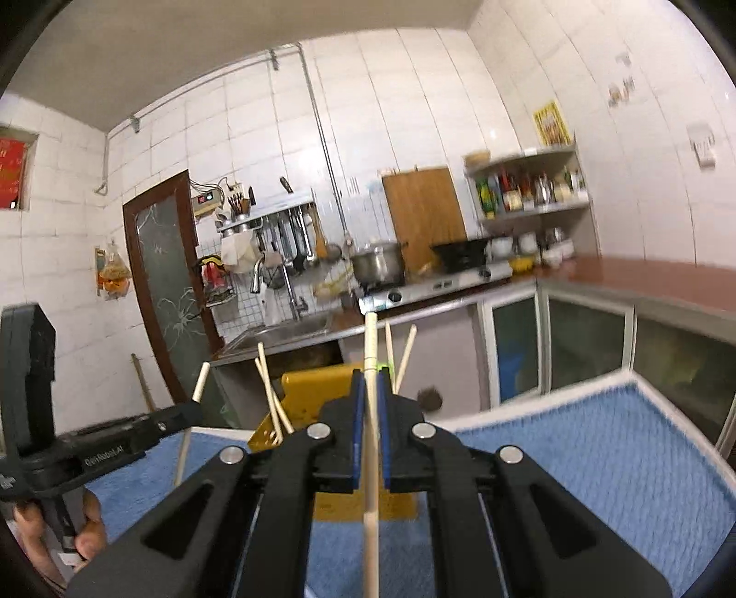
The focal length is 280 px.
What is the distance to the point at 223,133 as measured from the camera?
1438 millimetres

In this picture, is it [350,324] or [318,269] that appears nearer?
[350,324]

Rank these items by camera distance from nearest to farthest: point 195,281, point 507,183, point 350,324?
point 350,324
point 507,183
point 195,281

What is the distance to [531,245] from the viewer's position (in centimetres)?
149.9

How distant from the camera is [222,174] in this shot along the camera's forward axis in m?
1.480

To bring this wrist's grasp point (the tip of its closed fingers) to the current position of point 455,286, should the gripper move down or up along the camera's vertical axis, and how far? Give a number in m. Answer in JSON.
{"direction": "up", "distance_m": 0.104}

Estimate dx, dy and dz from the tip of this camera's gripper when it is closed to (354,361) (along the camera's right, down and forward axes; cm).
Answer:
(-5.8, 20.1, 99.8)

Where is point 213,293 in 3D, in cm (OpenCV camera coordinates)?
(-87.0, -5.1, 142.5)

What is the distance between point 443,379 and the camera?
47.90 inches

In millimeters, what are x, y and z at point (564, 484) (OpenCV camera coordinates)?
(214, 199, 205)

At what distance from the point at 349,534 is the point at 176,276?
6.195 feet

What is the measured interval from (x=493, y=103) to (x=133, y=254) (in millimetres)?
2842

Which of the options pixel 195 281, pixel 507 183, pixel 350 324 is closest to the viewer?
pixel 350 324

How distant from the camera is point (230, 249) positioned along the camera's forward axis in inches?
54.55

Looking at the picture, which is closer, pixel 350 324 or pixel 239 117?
pixel 350 324

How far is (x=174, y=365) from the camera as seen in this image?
1.670m

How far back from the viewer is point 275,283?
1.557 meters

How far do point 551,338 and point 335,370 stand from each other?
119.4 cm

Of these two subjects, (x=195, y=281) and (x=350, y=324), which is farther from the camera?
(x=195, y=281)

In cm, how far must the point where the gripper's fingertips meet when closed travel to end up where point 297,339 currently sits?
101.0

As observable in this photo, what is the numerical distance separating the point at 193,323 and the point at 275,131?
53.05 inches

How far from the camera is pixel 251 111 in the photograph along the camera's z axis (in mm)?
1430

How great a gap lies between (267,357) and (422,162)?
140.5 centimetres

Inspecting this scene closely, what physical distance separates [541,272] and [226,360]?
1.494 meters

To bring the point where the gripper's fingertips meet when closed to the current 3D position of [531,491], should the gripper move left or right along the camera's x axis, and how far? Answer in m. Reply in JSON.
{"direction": "right", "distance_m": 0.039}

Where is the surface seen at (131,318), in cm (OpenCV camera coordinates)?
(-177.5, 11.8, 156.6)

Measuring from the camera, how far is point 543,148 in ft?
3.757
